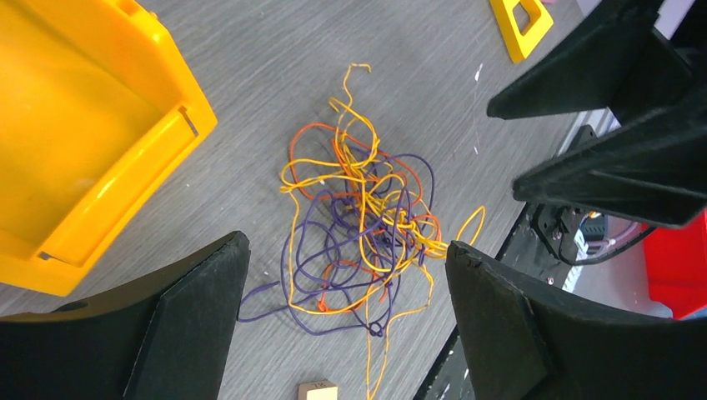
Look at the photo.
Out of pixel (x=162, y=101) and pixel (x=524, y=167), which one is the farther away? pixel (x=524, y=167)
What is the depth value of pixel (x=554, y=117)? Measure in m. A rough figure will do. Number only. 0.47
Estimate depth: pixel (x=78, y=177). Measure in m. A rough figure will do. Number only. 0.20
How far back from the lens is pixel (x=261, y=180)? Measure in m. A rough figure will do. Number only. 0.26
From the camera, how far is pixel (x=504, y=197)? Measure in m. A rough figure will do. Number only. 0.40
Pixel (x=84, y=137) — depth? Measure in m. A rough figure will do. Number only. 0.20
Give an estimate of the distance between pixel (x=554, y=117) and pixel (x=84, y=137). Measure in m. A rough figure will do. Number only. 0.50
